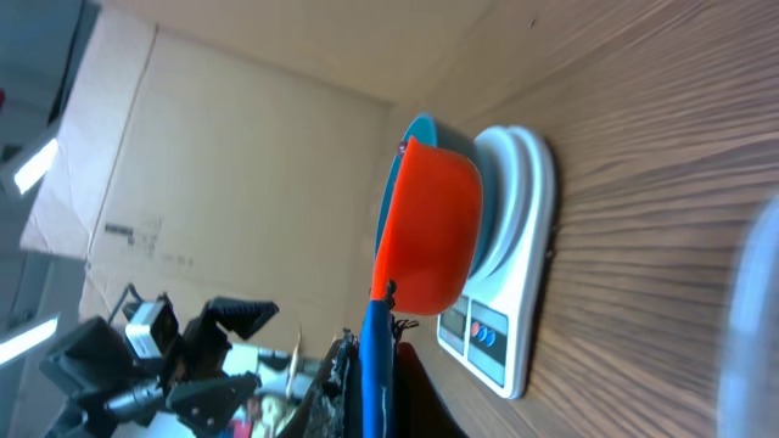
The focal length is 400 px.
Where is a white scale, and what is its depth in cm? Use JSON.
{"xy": [485, 327], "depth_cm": 33.2}
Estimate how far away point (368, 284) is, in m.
0.892
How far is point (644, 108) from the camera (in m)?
0.246
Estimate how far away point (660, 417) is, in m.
0.193
